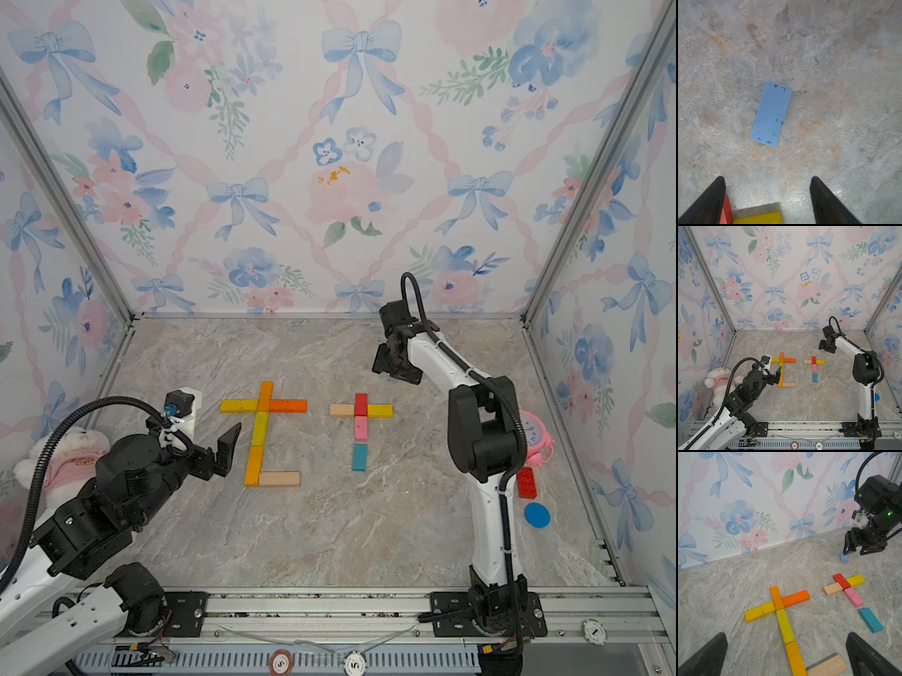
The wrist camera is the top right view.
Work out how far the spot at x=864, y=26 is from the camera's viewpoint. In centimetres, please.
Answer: 15.0cm.
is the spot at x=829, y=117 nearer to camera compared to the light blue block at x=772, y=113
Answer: Nope.
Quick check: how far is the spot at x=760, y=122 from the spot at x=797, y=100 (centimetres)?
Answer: 5.0cm.
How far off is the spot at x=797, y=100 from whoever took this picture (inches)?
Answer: 5.9in.
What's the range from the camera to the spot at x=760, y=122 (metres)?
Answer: 0.132m.
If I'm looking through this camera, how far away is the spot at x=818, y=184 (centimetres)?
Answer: 8.6cm.
